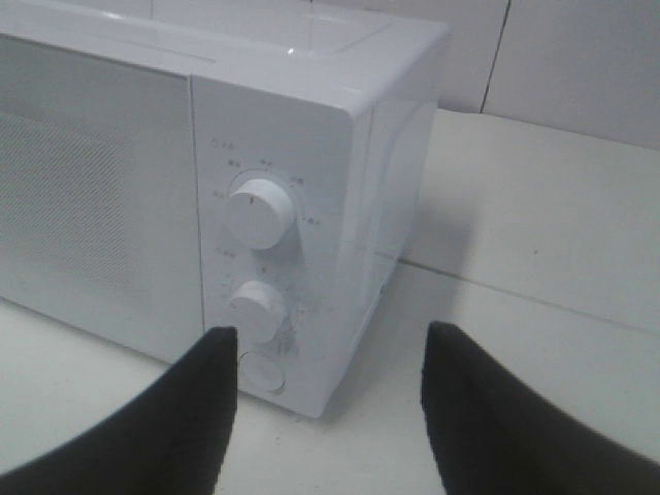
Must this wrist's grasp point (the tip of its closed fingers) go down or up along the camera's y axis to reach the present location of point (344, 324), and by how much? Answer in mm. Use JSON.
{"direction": "down", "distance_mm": 36}

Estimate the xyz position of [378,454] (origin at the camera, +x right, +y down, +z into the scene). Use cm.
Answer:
(3.5, 16.2, 37.3)

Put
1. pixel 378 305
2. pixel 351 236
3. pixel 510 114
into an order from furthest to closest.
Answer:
1. pixel 510 114
2. pixel 378 305
3. pixel 351 236

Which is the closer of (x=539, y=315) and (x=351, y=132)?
(x=351, y=132)

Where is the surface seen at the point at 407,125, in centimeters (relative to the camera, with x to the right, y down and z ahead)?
(5.9, -7.8, 39.2)

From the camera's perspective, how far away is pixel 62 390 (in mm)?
395

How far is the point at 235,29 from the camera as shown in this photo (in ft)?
1.199

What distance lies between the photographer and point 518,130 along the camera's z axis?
96.6 centimetres

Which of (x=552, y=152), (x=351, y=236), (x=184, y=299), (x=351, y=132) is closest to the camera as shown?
(x=351, y=132)

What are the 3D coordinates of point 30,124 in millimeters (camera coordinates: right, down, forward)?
(-190, -66, 331)

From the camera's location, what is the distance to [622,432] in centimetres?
41.1

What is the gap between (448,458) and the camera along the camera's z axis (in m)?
0.104

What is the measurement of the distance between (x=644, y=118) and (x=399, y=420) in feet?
2.579

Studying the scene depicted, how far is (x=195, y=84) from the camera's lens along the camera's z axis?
0.896 ft

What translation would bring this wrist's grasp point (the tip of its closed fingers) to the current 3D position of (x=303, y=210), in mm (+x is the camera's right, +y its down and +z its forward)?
(-15, -41, 165)

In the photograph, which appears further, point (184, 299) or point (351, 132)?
point (184, 299)

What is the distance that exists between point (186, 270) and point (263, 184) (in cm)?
10.1

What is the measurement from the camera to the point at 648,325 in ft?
1.720

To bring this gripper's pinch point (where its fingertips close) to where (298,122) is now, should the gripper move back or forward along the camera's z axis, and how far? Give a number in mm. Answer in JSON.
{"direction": "forward", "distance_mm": 142}

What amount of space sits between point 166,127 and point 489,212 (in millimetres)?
500

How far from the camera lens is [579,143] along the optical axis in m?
0.936

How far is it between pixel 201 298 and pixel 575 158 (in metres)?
0.746

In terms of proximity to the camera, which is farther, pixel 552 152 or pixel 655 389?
pixel 552 152

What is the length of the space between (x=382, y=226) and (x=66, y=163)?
0.224m

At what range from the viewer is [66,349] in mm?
428

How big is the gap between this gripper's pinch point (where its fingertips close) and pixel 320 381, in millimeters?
240

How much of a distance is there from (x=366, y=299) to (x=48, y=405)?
0.823 feet
